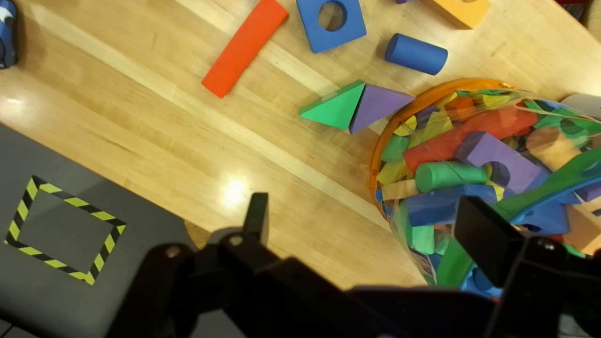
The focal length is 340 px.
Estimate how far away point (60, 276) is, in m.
1.865
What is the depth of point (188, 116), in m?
0.534
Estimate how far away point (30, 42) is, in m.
0.494
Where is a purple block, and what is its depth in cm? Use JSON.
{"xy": [382, 101], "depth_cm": 49.0}
